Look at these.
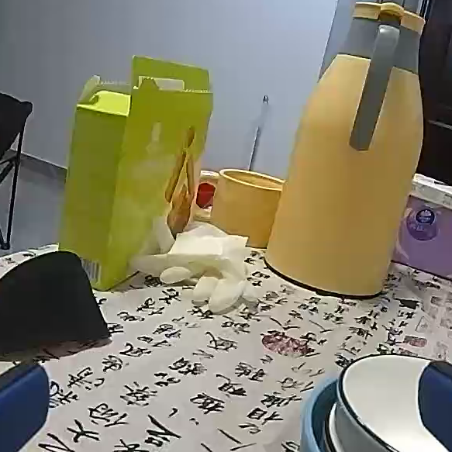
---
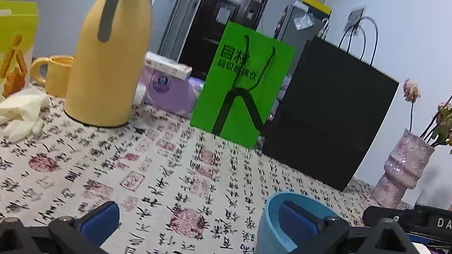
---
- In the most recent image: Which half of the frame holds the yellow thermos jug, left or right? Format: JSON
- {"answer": "left"}
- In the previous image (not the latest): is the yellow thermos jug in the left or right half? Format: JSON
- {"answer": "right"}
